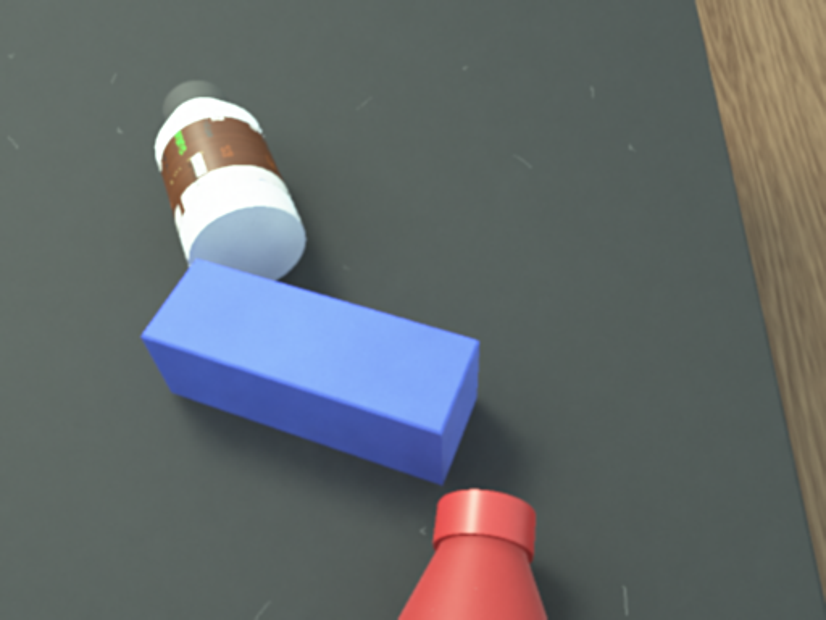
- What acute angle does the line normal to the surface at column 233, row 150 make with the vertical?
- around 18 degrees
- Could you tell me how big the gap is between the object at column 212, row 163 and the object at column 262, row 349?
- around 1.0 centimetres
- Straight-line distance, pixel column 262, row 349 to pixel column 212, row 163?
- around 8.7 centimetres
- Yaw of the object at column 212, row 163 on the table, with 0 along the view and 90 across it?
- around 19 degrees
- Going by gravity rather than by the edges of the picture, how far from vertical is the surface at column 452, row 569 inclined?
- around 55 degrees
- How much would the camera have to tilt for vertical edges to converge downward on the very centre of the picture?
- around 37 degrees
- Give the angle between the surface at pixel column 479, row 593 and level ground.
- around 21 degrees
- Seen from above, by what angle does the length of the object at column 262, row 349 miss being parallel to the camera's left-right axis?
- around 21 degrees
